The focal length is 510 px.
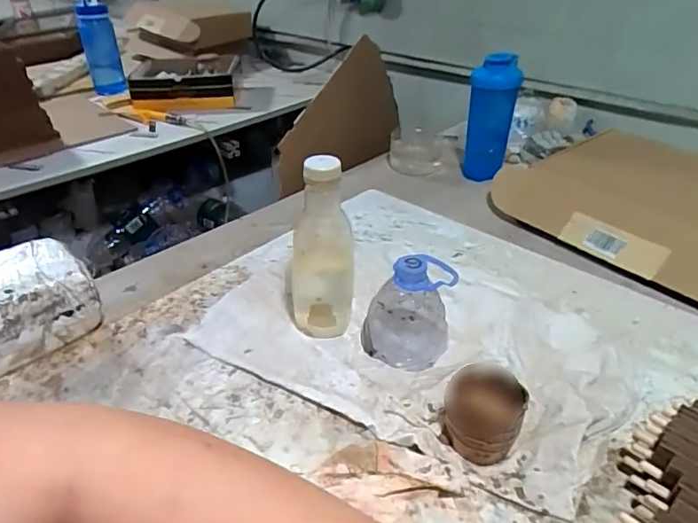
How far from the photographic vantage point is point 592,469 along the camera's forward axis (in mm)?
502

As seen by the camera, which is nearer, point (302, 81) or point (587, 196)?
point (587, 196)

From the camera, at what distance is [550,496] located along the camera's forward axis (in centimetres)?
47.8

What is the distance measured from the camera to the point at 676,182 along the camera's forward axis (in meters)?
0.79

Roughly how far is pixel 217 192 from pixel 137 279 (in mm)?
1158

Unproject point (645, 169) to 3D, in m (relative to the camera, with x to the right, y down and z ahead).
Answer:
(0.443, -0.138, 0.817)

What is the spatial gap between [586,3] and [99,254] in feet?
5.15

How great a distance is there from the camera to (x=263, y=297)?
72.0 centimetres

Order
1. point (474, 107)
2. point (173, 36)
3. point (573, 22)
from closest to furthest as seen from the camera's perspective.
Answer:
1. point (474, 107)
2. point (573, 22)
3. point (173, 36)

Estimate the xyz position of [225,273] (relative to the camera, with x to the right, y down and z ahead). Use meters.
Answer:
(-0.189, 0.018, 0.772)

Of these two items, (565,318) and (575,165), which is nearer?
(565,318)

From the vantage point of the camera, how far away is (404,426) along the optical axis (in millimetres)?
530

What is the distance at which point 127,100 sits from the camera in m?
1.63

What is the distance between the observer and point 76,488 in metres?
0.20

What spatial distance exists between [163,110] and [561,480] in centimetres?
144.0

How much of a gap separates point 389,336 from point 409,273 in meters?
0.12

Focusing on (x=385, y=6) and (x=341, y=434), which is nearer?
(x=341, y=434)

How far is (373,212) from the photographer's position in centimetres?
90.7

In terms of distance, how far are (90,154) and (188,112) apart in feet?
1.06

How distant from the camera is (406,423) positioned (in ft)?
1.75

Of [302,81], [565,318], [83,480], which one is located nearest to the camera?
[83,480]

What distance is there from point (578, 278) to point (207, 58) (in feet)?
4.51

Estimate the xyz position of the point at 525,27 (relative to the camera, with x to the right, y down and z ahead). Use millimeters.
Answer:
(444, -593, 1350)
